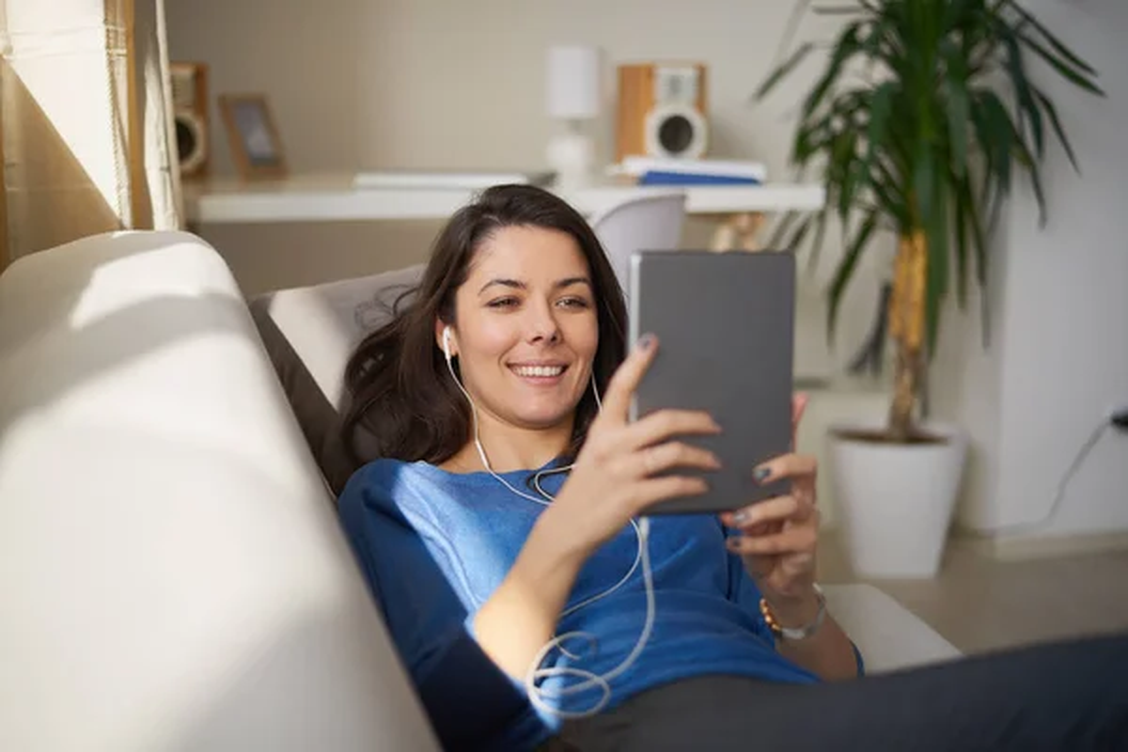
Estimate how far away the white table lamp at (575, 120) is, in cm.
311.1
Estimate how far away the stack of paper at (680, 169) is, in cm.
299.8
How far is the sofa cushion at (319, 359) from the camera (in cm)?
167.3
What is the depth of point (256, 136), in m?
3.21
